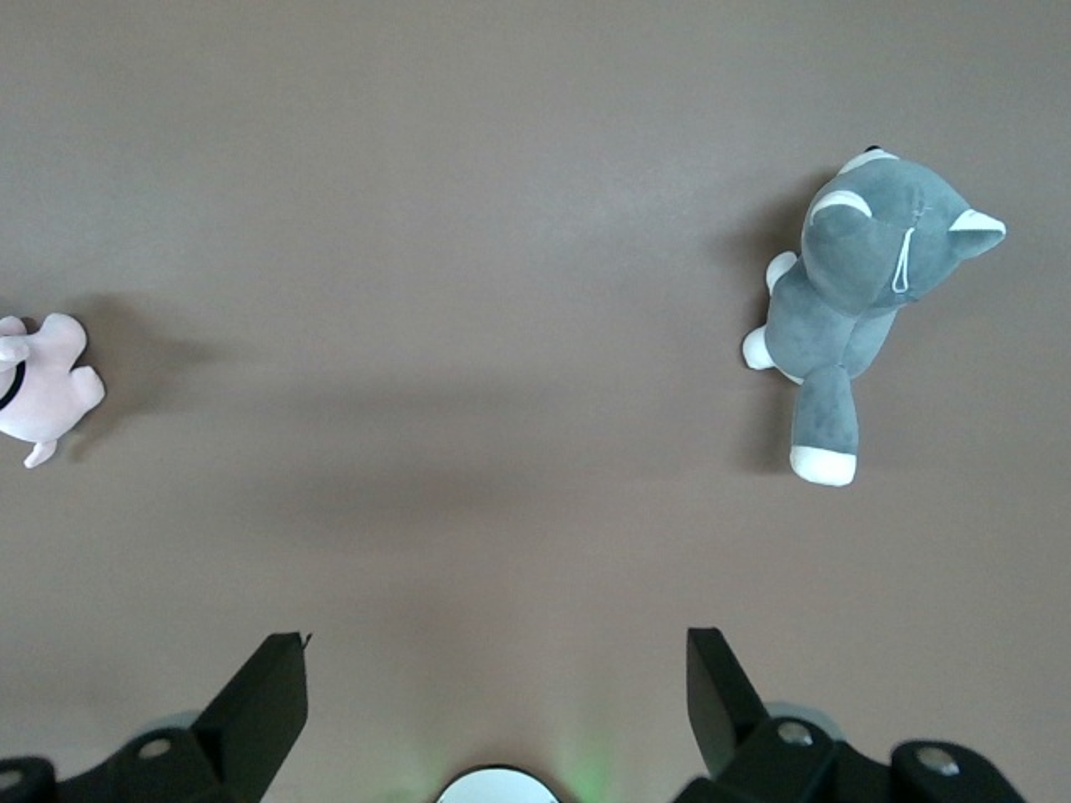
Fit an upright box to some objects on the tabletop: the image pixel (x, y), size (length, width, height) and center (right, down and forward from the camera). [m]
- gray plush toy: [884, 233]; [0.252, 0.125, 0.150]; [0.241, -0.071, 0.543] m

